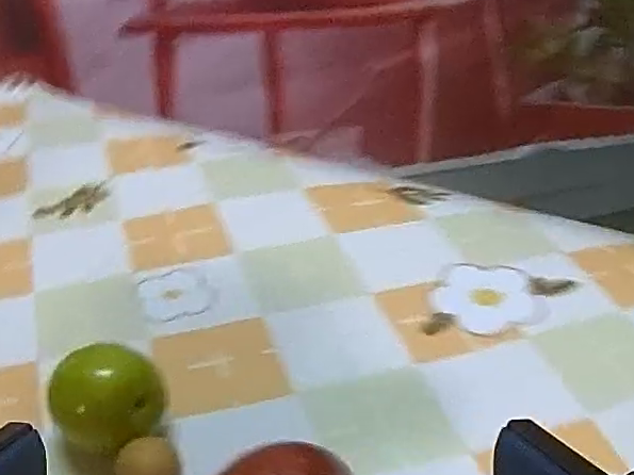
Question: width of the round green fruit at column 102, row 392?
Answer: approximately 4.5 centimeters

